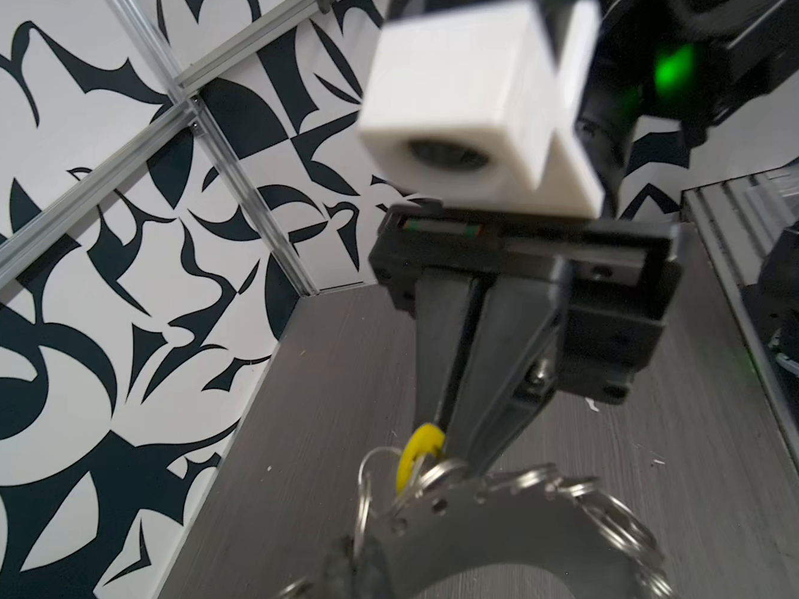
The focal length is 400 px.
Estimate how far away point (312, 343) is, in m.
0.80
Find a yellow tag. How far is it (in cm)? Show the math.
Pixel: (428, 438)
Edges: (396, 485), (437, 427)
Apparent span = √((437 - 396)² + (485 - 427)²) = 71 px
Actual span ≈ 2.1 cm
Distance = focal length × actual span / apparent span = 400 × 2.1 / 71 = 11.8 cm
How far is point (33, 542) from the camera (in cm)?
48.7
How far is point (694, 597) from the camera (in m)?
0.33
